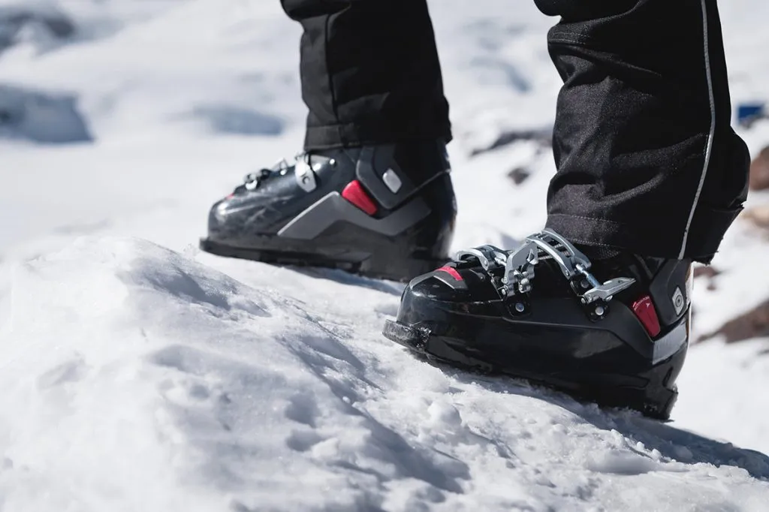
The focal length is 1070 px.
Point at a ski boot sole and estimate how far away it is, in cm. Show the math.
Pixel: (559, 382)
Endpoints: (384, 336), (673, 405)
Apparent size = √((673 − 384)² + (405 − 336)²) = 297 px
Actual size ≈ 29.7 cm
Depth = focal length × actual size / apparent size = 1070 × 29.7 / 297 = 107.0 cm
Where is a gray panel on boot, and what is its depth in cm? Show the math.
Pixel: (351, 215)
Endpoints: (278, 232), (428, 214)
Apparent size = √((428 − 278)² + (232 − 214)²) = 151 px
Actual size ≈ 20.3 cm
Depth = focal length × actual size / apparent size = 1070 × 20.3 / 151 = 143.8 cm
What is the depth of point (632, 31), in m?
1.027
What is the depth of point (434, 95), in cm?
143.2
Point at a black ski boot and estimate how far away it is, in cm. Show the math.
Pixel: (556, 319)
Endpoints: (402, 300), (688, 338)
Apparent size = √((688 − 402)² + (338 − 300)²) = 289 px
Actual size ≈ 28.7 cm
Depth = focal length × actual size / apparent size = 1070 × 28.7 / 289 = 106.3 cm
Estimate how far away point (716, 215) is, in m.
1.062
